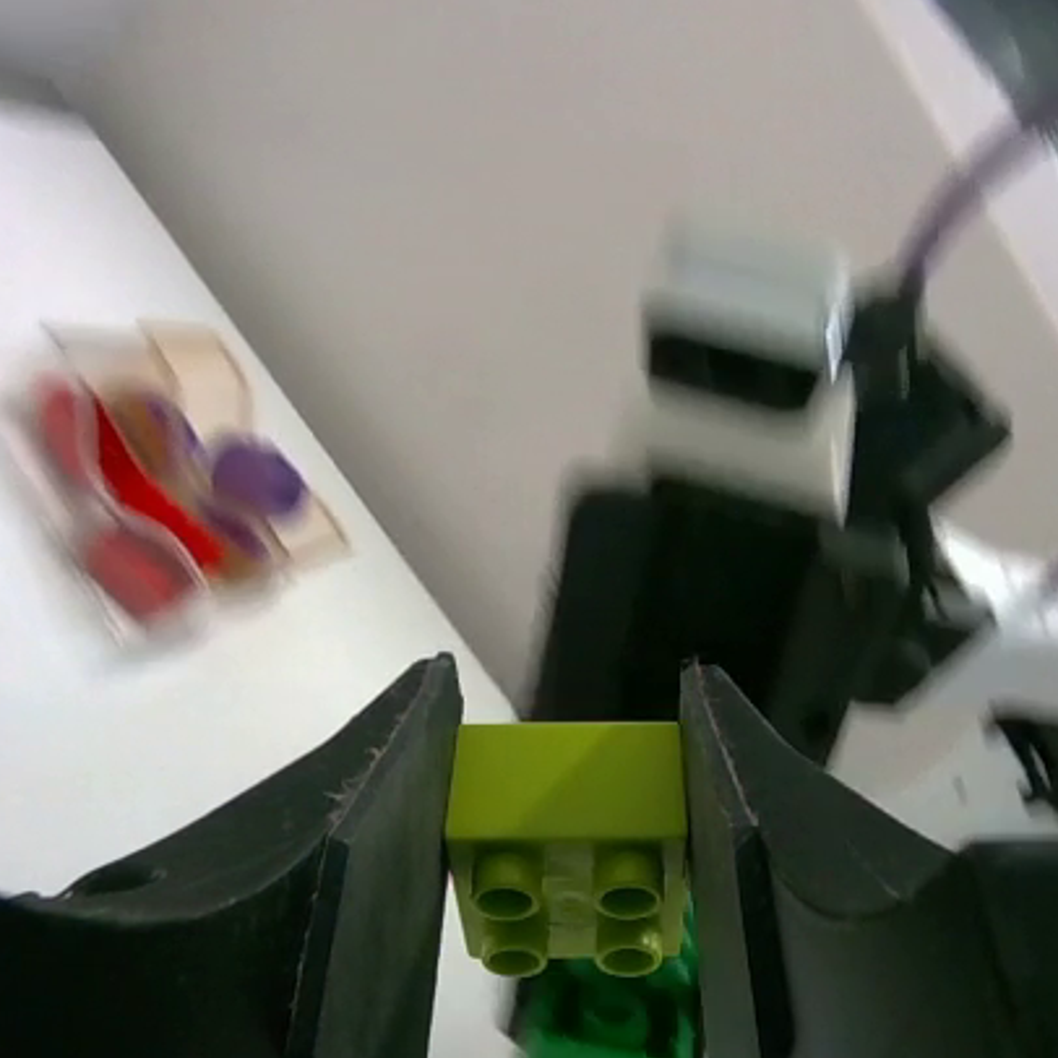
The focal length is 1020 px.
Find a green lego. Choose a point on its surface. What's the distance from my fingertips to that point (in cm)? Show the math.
Where the fingertips would meet: at (568, 686), depth ≈ 14.9 cm
Green lego: at (566, 811), depth ≈ 12.7 cm
Forward = object depth - fingertip depth = 12.7 - 14.9 = -2.2 cm
Right of the fingertips ≈ 0.1 cm
Down from the fingertips ≈ 1.3 cm
Total distance = sqrt(forward^2 + right^2 + down^2) = sqrt((-2.2)^2 + 0.1^2 + 1.3^2) = 2.6 cm
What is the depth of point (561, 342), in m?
0.867
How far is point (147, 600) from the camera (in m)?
0.539
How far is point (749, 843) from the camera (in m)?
0.082
